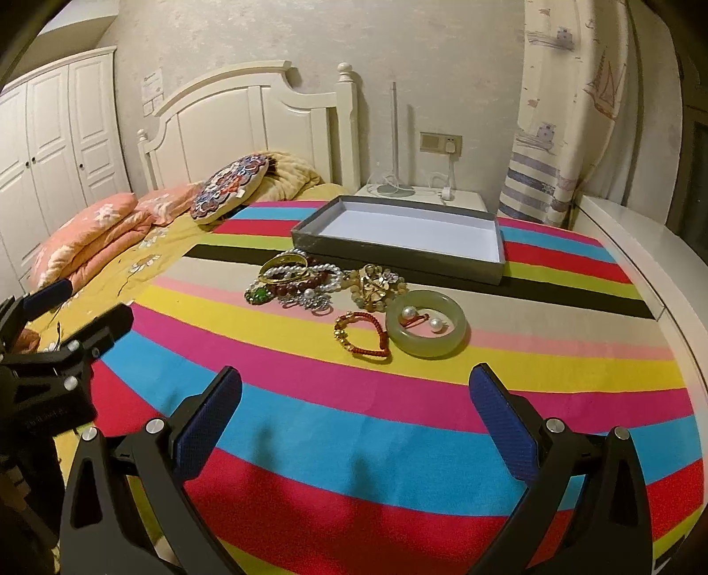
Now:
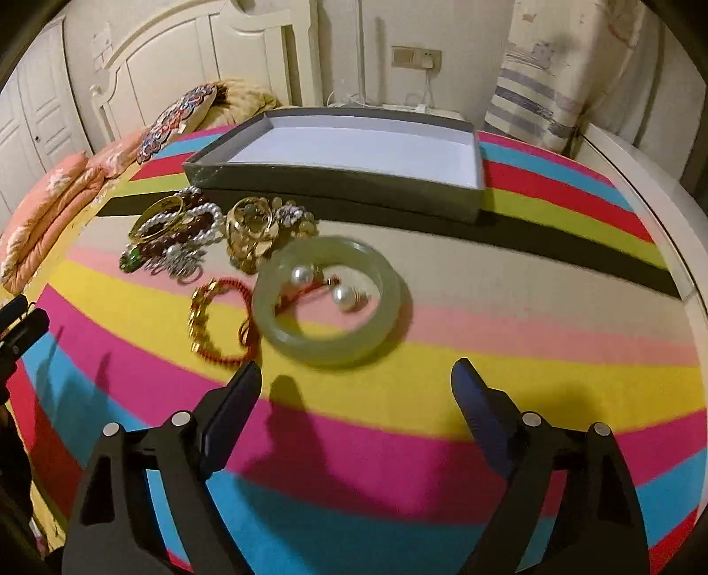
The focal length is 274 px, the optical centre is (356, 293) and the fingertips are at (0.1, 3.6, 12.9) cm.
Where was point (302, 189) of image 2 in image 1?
[384, 260]
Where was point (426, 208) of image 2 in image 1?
[467, 276]
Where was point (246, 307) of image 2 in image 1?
[377, 328]
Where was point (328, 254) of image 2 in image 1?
[420, 302]
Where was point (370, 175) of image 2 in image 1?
[434, 254]
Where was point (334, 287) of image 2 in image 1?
[428, 319]
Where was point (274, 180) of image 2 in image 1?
[363, 253]
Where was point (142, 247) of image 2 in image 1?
[276, 287]
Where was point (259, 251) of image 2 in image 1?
[377, 298]
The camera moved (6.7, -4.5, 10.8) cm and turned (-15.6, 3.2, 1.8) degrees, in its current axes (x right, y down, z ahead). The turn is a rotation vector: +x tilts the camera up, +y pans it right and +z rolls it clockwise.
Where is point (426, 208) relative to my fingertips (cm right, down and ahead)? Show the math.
In image 1: (467, 276)
Lens distortion: too large to triangulate
Estimated depth ≈ 18.8 cm
Right of the camera ≈ 5.1 cm
Down from the camera ≈ -6.2 cm
Offset = (right, down, depth) - fingertips = (5.1, -6.2, 18.8) - (0.1, 3.6, 12.9) = (5.0, -9.8, 5.9) cm
Would the fingertips close on that exact spot? no
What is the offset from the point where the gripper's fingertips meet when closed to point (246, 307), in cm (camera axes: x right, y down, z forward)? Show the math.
In image 1: (377, 328)
Lens distortion: small
Corrected for the turn = (377, 328) rotated by (15.6, -3.2, -1.8) degrees = (362, 252)
Shift in x = 362 - 246 = 116 px
Pixels from centre = 362 - 356 = 6 px
Depth = (focal length × move right - pixels from centre × move ahead) / shift = (274 × 6.7 - 6 × 10.8) / 116 = (1835.8 - 64.8) / 116 = 1771 / 116 = 15.3 cm
Right of the camera ≈ -6.5 cm
Down from the camera ≈ 0.8 cm
Offset = (right, down, depth) - fingertips = (-6.5, 0.8, 15.3) - (0.1, 3.6, 12.9) = (-6.6, -2.8, 2.4) cm
Would the fingertips close on that exact spot? no
